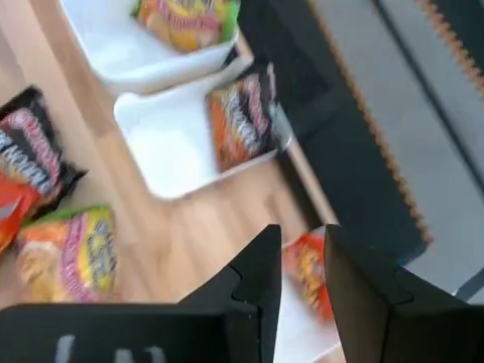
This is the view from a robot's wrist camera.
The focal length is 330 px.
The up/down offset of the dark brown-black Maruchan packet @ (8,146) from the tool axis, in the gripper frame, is 37mm down.
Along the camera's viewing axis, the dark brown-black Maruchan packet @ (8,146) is 374mm out.
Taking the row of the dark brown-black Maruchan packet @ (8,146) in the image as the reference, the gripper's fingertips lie below it.
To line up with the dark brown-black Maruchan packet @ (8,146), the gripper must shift left.
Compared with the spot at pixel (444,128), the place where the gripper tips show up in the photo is lower.
